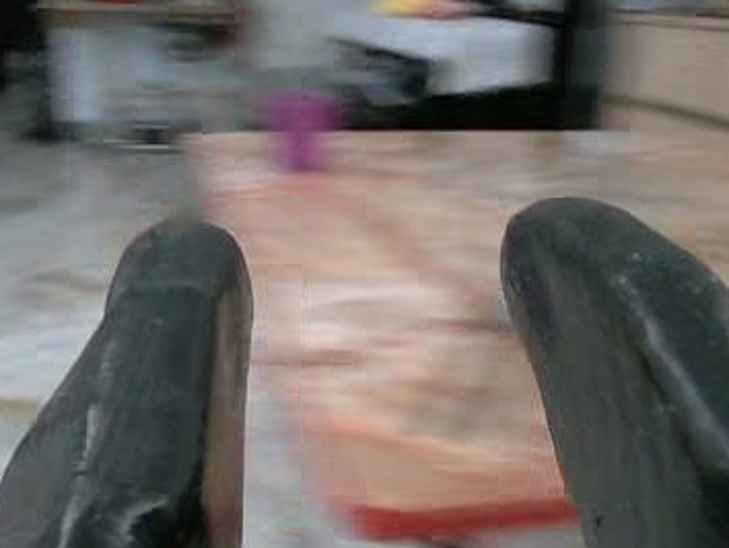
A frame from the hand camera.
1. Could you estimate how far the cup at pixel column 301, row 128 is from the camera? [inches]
35.8
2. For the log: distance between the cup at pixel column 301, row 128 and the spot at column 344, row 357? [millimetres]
477
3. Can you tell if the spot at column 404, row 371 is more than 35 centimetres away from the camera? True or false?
true
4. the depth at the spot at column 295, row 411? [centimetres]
41.5
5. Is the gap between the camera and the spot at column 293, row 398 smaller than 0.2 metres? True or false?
false
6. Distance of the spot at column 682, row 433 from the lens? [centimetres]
6.4
